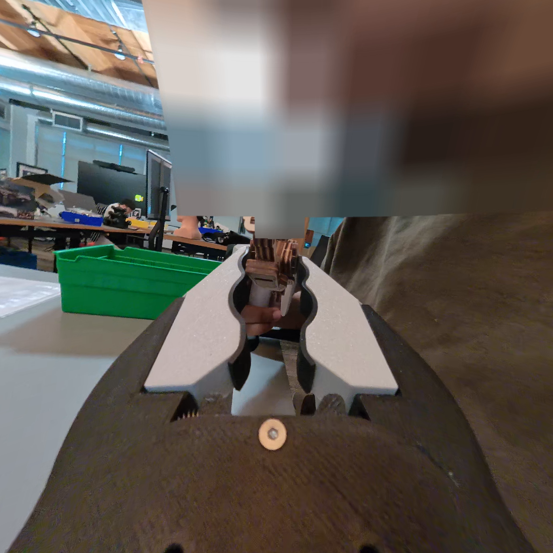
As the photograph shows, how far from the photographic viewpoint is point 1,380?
0.749 ft

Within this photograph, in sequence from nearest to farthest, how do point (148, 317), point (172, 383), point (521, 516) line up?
point (172, 383) < point (521, 516) < point (148, 317)

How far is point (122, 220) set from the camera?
10.880ft

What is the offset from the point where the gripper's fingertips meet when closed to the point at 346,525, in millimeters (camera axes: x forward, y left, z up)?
(-114, -12, -56)

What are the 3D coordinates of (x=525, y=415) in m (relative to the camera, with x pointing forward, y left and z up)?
(0.101, -0.109, -0.061)

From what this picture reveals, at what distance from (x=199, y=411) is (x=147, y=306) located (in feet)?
1.361

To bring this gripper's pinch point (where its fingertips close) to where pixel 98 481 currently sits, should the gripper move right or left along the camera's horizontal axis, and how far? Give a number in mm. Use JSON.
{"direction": "left", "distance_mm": 34}

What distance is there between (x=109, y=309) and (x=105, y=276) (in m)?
0.061

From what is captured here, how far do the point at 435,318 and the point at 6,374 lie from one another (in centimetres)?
39.7

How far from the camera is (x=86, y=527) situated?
3.8cm

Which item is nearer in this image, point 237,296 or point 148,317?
point 237,296

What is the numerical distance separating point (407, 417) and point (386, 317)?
5.94 inches

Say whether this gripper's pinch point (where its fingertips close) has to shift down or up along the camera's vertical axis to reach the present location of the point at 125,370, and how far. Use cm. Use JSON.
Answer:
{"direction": "down", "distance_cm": 4.2}

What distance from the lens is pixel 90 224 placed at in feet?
8.380

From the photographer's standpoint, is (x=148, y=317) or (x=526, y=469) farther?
(x=148, y=317)

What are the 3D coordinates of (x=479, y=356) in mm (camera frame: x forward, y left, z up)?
(125, -109, -43)

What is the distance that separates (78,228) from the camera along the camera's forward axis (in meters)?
2.256

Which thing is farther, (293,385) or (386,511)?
(293,385)

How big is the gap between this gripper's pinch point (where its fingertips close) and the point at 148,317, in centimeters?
37.3

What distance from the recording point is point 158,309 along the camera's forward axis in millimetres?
427

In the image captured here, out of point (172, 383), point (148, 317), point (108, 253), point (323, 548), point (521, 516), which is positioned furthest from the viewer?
point (108, 253)

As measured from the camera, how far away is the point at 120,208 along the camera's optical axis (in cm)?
331.1

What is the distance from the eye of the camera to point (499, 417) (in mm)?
109

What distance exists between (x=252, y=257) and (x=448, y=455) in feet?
0.363

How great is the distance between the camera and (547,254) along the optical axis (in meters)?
0.117

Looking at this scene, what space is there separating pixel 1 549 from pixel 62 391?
0.131 m

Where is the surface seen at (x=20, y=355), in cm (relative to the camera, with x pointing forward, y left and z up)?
(26.8, 29.5, -9.1)
